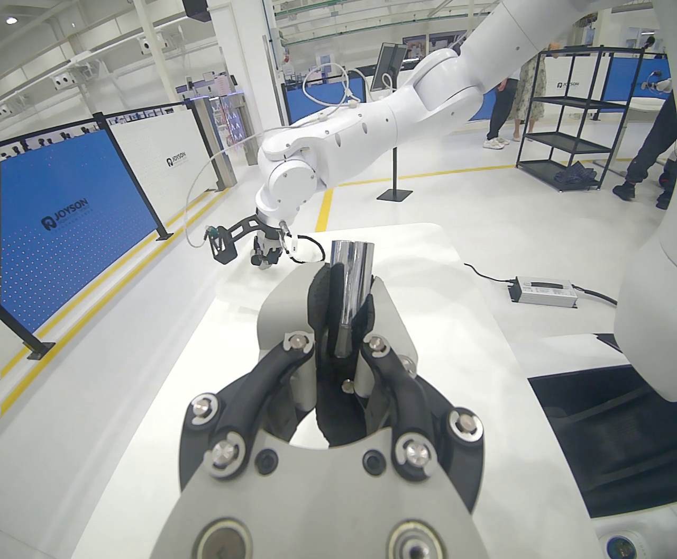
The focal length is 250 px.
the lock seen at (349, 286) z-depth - 0.104 m
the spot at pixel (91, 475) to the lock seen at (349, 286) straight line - 1.407 m
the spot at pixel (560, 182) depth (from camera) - 2.134 m
